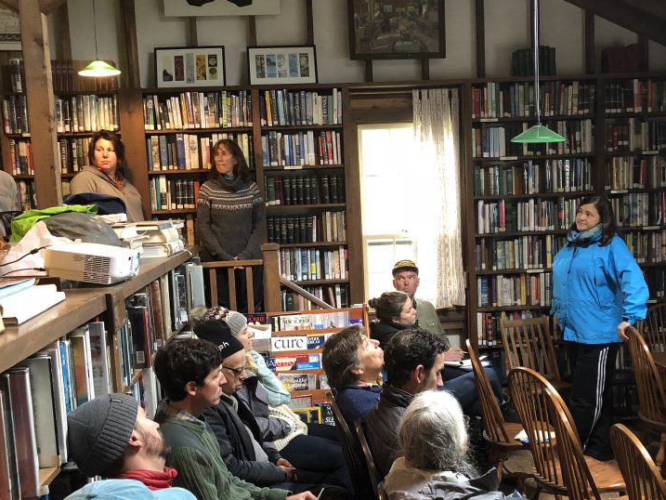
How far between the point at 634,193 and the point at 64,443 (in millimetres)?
5458

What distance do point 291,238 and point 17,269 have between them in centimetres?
398

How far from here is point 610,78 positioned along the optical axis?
6176 millimetres

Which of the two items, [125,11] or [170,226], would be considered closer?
[170,226]

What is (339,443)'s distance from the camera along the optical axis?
11.1 ft

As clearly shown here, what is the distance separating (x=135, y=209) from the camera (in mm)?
5831

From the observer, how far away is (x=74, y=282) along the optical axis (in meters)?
2.41

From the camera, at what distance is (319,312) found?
4.48m

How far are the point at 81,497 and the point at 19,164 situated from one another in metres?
5.24

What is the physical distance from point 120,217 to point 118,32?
3.30 meters

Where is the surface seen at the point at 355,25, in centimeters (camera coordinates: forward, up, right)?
(621, 170, 17)

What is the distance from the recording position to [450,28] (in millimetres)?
6365

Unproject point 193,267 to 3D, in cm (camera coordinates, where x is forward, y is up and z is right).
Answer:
(440, -10, -75)

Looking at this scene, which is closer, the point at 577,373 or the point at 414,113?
the point at 577,373

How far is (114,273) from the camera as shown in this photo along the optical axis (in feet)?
7.94

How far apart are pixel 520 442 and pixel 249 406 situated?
4.32 ft

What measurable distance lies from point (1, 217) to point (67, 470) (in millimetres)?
2096

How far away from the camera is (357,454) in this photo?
8.67 feet

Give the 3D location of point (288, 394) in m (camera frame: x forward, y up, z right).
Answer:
(3.90, -0.70, -0.22)

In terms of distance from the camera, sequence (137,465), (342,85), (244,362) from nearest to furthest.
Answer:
(137,465) → (244,362) → (342,85)

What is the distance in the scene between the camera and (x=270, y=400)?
148 inches

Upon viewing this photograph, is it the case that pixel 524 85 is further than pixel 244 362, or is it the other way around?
pixel 524 85

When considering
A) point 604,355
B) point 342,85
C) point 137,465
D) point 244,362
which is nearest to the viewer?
point 137,465
